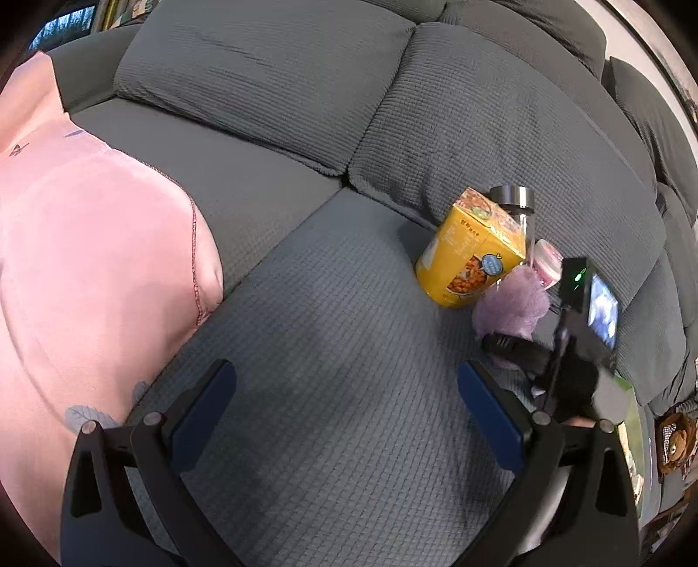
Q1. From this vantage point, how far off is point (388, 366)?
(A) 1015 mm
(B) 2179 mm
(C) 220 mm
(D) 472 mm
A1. (C)

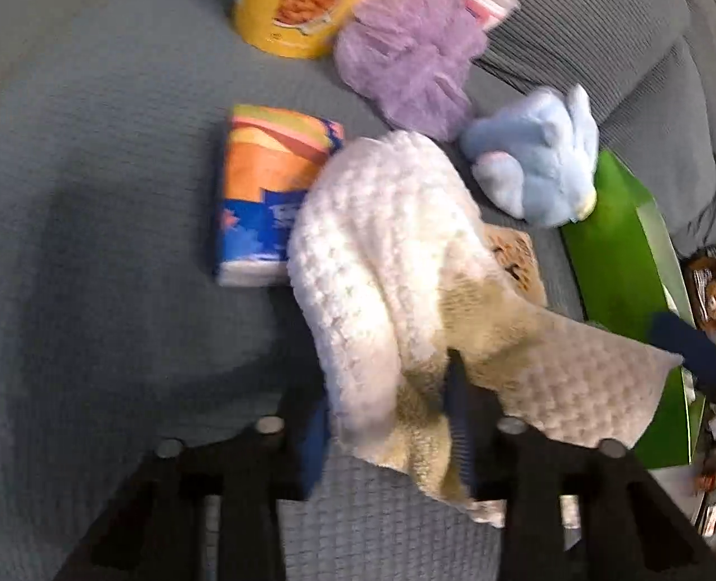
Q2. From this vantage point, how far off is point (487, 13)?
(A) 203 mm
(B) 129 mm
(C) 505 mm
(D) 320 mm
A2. (A)

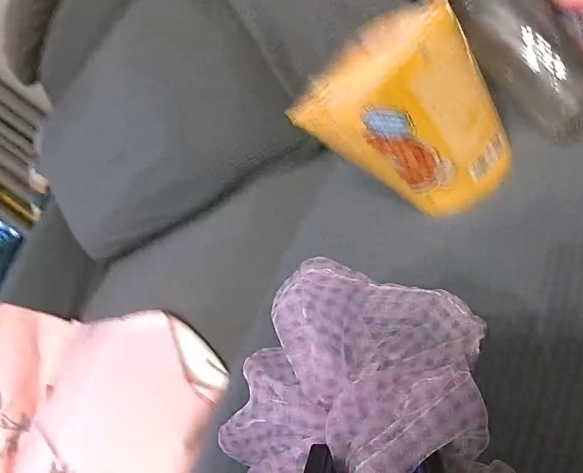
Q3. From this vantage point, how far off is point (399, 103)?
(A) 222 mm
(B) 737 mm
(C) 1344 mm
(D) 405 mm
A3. (A)

